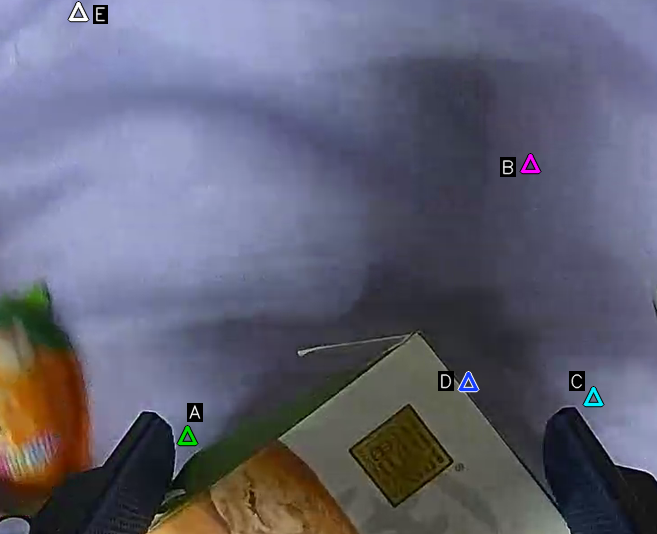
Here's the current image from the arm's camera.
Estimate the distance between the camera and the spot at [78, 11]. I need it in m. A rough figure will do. 0.19 meters
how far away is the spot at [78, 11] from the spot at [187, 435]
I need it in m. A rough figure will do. 0.17 meters
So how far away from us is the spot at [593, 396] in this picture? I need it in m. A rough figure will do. 0.16 meters
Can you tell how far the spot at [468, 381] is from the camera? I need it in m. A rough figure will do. 0.16 meters
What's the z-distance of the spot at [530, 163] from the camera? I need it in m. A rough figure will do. 0.17 meters
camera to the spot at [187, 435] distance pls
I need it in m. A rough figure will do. 0.16 meters
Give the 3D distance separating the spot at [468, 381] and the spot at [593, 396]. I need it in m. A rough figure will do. 0.04 meters
